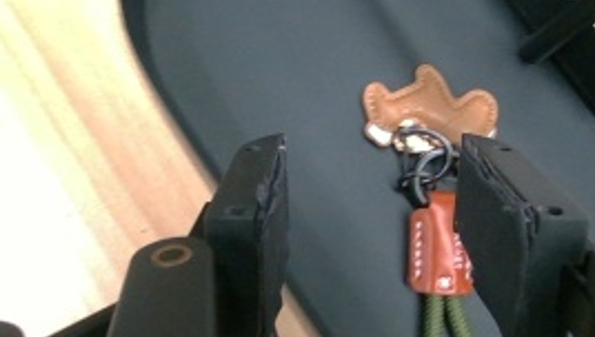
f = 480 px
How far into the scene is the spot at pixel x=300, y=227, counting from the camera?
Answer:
~201 millimeters.
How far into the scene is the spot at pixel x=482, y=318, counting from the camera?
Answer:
~192 millimeters.
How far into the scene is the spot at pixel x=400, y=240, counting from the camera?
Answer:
~198 millimeters.
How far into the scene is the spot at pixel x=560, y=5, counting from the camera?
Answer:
~184 millimeters.
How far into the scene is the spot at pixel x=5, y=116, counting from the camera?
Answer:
~211 millimeters.
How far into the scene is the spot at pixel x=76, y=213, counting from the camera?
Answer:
~205 millimeters.
